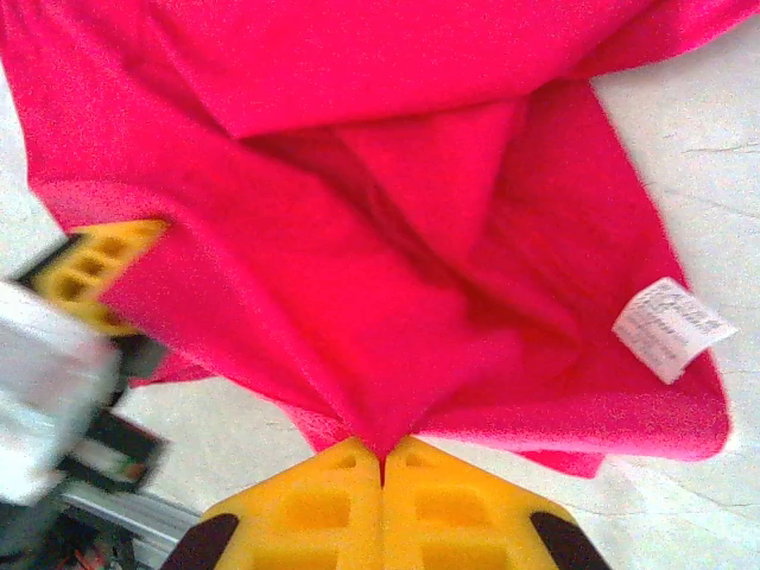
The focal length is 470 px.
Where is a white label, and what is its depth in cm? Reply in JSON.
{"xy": [671, 328], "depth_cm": 17.1}
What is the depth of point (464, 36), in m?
0.172
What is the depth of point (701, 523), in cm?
20.4
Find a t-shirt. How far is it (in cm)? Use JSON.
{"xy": [392, 273], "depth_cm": 19.9}
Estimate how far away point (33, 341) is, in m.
0.104
